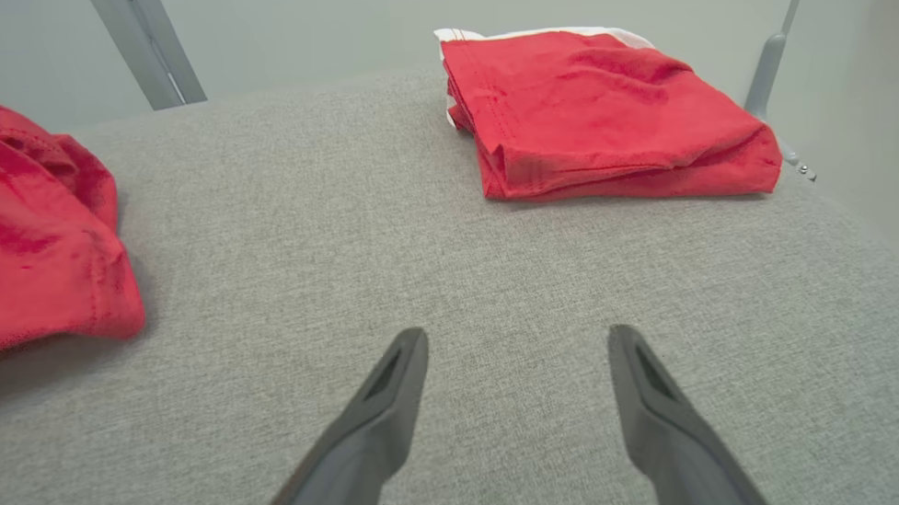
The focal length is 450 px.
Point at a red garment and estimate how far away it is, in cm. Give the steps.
Pixel: (596, 120)
Endpoints: (452, 118), (743, 110)
Size in the image = sqrt((743 - 452)**2 + (118 - 110)**2) = 291 px
Real size ~ 17.2 cm
Distance = focal length * real size / size in the image = 450 * 17.2 / 291 = 26.6 cm
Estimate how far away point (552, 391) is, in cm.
17.1
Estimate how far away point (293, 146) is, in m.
0.277
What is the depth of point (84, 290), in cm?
17.0
